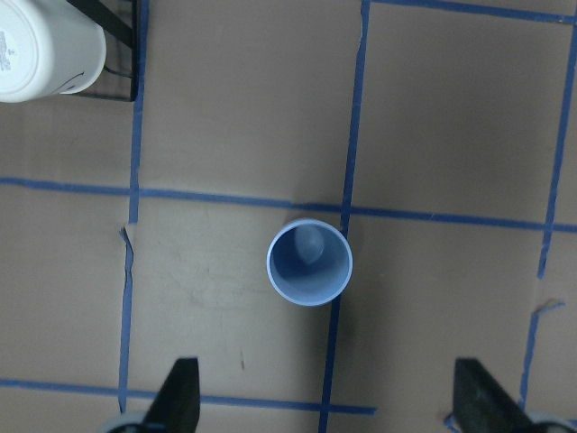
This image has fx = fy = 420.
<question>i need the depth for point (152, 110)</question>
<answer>0.463 m.</answer>
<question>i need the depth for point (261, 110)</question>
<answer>0.467 m.</answer>
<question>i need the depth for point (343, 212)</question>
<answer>0.483 m.</answer>
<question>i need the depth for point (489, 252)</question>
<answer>0.493 m.</answer>
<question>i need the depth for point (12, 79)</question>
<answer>0.308 m.</answer>
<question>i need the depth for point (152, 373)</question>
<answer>0.496 m.</answer>
